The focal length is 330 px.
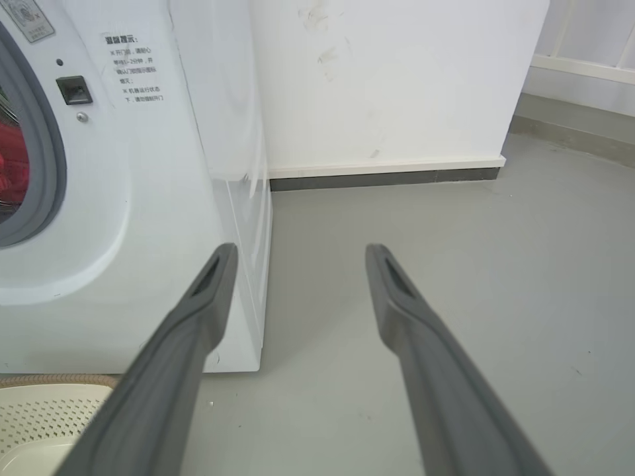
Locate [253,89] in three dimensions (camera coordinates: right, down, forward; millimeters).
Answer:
(-130, -304, 653)

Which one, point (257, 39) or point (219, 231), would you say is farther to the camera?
point (257, 39)

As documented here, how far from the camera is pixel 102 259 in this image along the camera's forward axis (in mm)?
364

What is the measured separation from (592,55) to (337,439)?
1.466 m

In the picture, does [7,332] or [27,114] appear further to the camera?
[7,332]

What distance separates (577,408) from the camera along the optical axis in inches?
20.09

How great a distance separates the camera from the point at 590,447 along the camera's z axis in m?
0.467

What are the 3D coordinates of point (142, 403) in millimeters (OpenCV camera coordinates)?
(-33, 32, 60)

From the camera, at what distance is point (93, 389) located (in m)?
0.409

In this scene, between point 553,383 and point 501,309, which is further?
point 501,309

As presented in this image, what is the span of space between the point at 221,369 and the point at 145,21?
1.623 feet

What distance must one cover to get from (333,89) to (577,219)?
2.324ft

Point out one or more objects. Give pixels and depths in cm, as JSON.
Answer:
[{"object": "dark skirting", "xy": [384, 177], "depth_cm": 99.2}, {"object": "basket", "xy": [0, 416], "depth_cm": 42.0}]

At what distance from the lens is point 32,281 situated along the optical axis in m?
0.394

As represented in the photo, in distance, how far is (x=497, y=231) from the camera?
0.836m

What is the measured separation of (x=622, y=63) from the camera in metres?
1.130

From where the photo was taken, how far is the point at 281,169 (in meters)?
0.963

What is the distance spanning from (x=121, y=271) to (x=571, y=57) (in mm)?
1523
